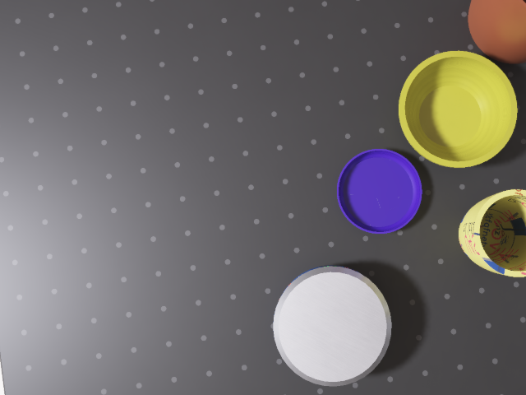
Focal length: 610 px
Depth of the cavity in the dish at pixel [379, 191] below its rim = 0.9 cm
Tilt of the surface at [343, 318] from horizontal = 0 deg
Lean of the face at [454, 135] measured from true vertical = 90 deg
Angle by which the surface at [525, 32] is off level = 89 deg
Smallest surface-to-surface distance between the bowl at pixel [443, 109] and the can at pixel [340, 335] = 9.7 cm
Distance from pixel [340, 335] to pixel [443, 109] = 19.2 cm
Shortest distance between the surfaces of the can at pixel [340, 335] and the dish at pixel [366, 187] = 3.0 cm
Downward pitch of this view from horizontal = 83 deg
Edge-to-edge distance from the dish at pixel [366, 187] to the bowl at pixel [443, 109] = 1.1 cm
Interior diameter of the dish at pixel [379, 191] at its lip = 6.2 cm
